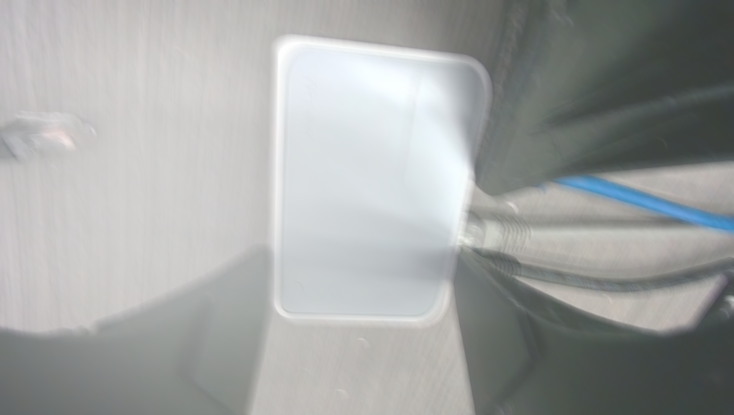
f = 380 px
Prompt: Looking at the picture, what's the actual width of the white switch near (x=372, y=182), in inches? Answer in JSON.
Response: {"answer_in": 2.7}

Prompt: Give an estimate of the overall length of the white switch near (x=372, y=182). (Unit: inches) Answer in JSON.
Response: {"answer_in": 4.0}

